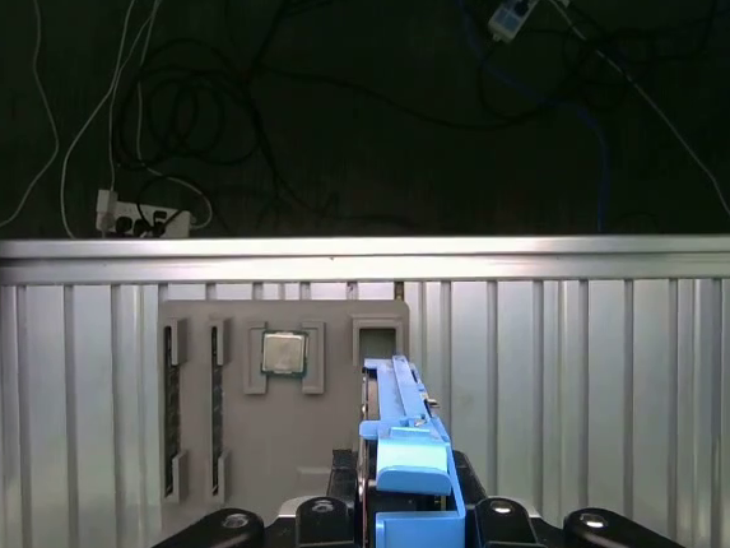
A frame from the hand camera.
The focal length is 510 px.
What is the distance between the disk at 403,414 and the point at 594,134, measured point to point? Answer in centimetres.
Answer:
130.8 centimetres
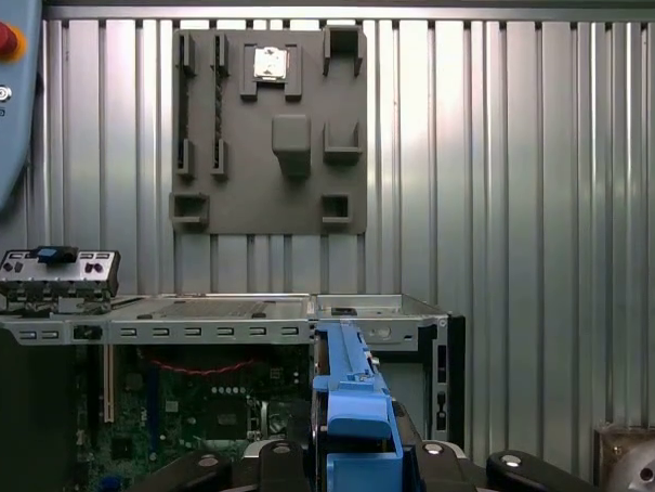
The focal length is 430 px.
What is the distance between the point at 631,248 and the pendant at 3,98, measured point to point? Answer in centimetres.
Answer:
68.4 centimetres
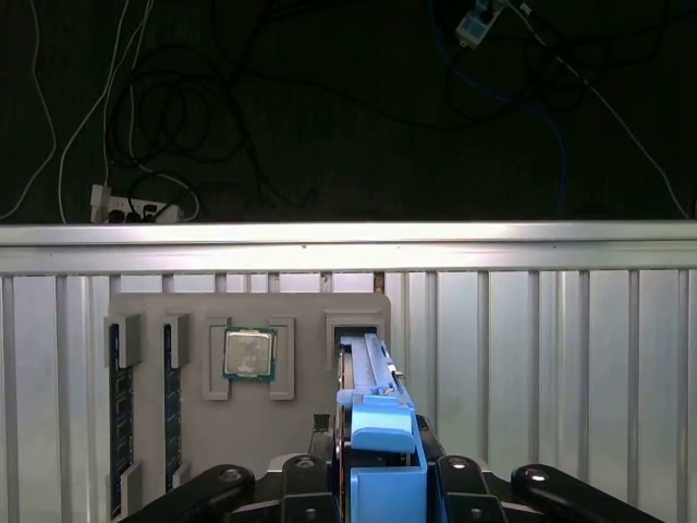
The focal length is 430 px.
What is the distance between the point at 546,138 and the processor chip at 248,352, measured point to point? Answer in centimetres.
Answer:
114.1 centimetres
